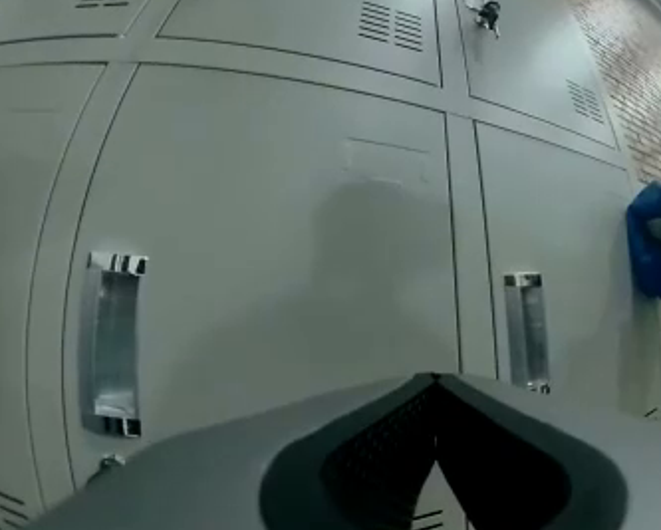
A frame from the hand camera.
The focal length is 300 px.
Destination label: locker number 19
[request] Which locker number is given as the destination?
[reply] Locker number 19.
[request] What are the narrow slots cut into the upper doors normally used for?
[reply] Ventilation.
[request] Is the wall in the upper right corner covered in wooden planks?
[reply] No, it is brick.
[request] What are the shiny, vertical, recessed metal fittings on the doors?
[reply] Door handles.
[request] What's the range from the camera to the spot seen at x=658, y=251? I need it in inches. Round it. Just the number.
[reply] 8
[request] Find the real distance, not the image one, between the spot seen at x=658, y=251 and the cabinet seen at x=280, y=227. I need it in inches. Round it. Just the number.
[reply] 15
